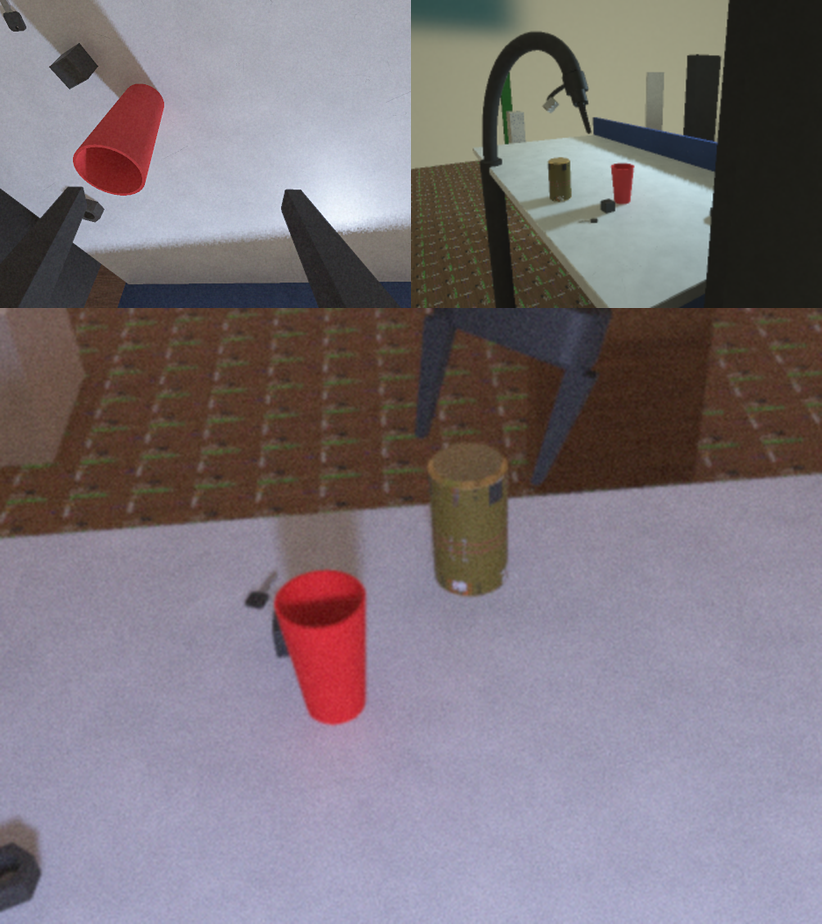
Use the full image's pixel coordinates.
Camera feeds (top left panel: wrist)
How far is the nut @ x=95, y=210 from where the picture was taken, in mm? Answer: roughly 499 mm
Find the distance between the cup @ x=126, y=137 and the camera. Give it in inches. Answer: roughly 9.9 in
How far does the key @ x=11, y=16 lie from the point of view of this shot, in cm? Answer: roughly 28.1 cm
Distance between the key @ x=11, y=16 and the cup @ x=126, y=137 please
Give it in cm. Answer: roughly 17.8 cm
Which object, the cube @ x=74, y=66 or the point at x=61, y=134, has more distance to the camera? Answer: the point at x=61, y=134
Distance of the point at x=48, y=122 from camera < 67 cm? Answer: yes
